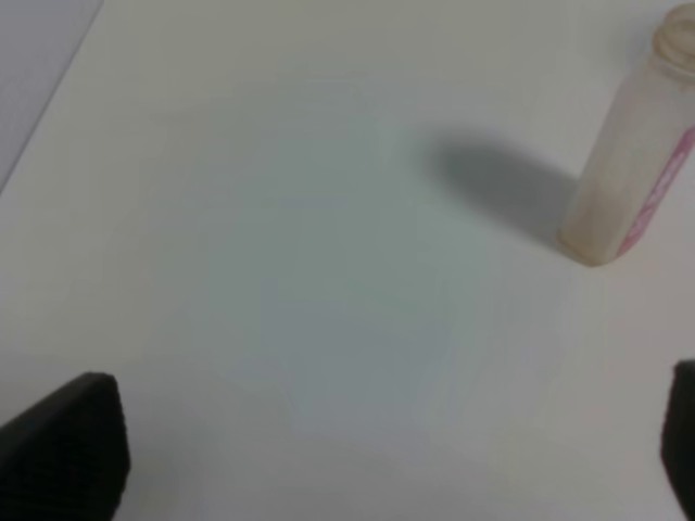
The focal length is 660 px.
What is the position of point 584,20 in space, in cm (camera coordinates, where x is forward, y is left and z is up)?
(56.1, -20.1, 19.9)

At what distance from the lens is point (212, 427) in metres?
0.328

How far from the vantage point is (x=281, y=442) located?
32.3 centimetres

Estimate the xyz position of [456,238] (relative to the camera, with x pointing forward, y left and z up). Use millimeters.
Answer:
(406, -68, 11)

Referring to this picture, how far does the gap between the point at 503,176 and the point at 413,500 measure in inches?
8.92

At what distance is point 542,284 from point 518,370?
0.061m

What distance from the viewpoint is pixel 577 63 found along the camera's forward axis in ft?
1.708

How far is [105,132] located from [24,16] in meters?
0.097

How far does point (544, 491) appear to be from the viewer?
0.307m

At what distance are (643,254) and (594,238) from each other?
38mm

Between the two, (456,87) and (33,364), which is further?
(456,87)

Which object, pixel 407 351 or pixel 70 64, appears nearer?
pixel 407 351

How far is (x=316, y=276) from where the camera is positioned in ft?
1.274

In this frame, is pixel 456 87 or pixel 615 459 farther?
pixel 456 87

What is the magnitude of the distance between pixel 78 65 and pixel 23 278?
0.697 ft

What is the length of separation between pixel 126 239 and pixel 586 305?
0.275 meters

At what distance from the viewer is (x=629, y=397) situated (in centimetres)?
33.7

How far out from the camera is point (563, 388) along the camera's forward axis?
0.340 metres

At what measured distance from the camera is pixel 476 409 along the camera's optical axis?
1.093ft

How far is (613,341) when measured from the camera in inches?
14.10

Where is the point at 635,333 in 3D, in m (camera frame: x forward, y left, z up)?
(0.361, -0.157, -0.042)
